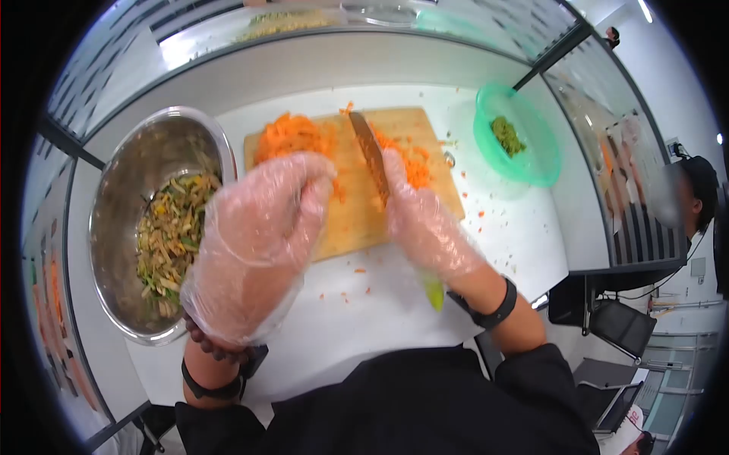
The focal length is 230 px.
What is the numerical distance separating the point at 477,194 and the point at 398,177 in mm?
207

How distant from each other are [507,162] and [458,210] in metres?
0.190

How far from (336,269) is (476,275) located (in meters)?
0.186

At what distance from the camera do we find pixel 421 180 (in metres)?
0.344

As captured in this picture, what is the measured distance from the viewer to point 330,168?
0.171 metres

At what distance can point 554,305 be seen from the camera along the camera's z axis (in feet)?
2.698

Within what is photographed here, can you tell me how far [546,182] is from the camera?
436 mm

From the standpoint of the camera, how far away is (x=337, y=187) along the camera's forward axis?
318mm

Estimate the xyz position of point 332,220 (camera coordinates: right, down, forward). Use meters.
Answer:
(-0.060, -0.027, 0.313)

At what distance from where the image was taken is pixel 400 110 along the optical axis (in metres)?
0.353

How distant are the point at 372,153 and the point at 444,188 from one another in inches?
5.18

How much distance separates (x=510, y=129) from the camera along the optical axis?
410 millimetres

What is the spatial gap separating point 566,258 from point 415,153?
456 mm

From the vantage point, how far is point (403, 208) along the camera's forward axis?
0.786ft

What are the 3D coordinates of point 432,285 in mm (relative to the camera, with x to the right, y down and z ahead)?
(63, 52, 262)

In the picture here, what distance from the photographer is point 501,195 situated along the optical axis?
1.326 feet

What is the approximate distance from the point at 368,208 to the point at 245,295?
0.752ft

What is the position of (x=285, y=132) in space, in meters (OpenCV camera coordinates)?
(-0.124, -0.146, 0.273)
